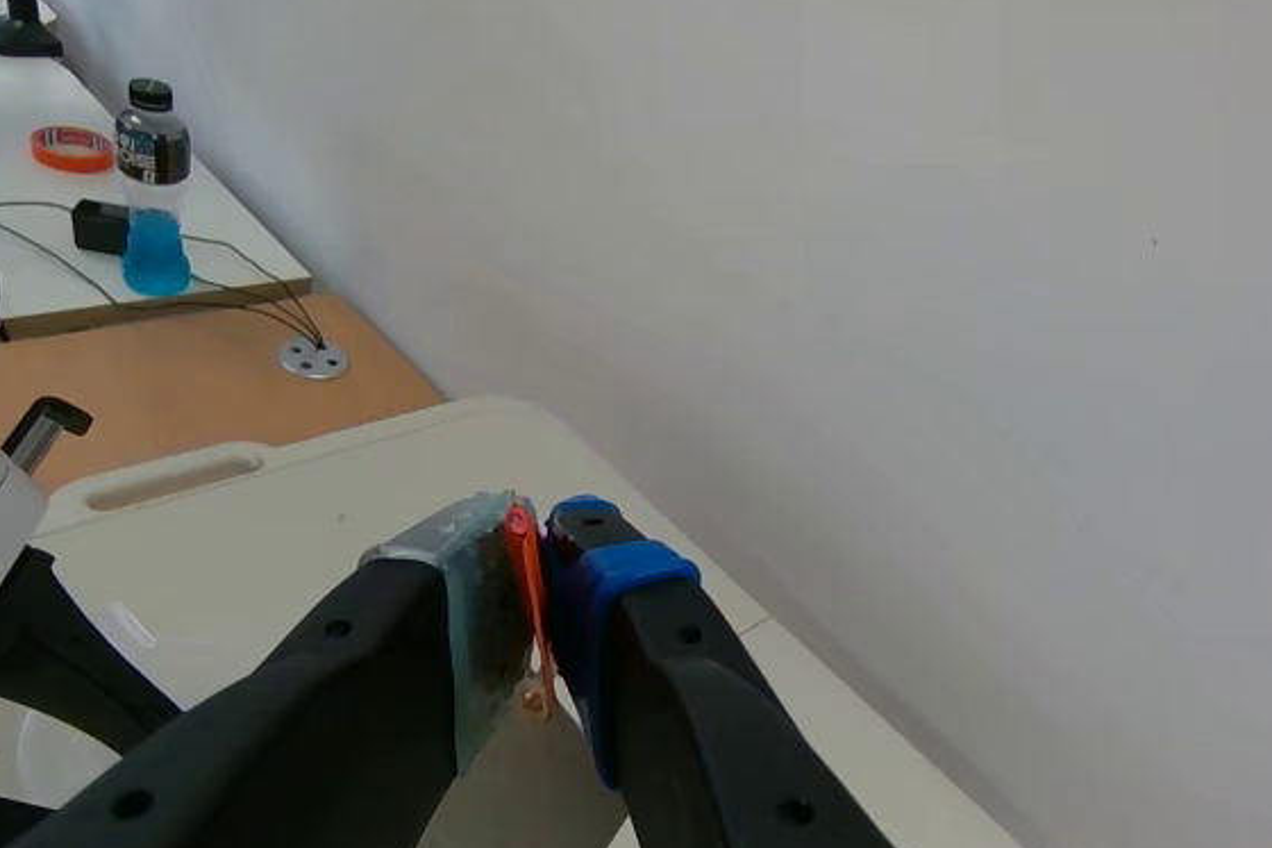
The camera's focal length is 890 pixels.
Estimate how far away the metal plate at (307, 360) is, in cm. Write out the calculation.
True size ~ 7.4 cm
Opposite edges: (278, 353), (345, 364)
Size in pixels = sqrt((345 - 278)**2 + (364 - 353)**2) = 68 px
Distance = focal length * true size / size in pixels = 890 * 7.4 / 68 = 96.9 cm
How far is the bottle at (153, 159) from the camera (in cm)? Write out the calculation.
True size ~ 22.6 cm
Opposite edges: (153, 80), (153, 294)
Size in pixels = 294 - 80 = 214 px
Distance = focal length * true size / size in pixels = 890 * 22.6 / 214 = 94.0 cm
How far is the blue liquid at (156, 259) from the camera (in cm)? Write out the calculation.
True size ~ 8.9 cm
Opposite edges: (156, 212), (156, 294)
Size in pixels = 294 - 212 = 82 px
Distance = focal length * true size / size in pixels = 890 * 8.9 / 82 = 96.6 cm
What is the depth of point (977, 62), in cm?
53.2
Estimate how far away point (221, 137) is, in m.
1.191
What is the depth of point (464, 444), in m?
0.632
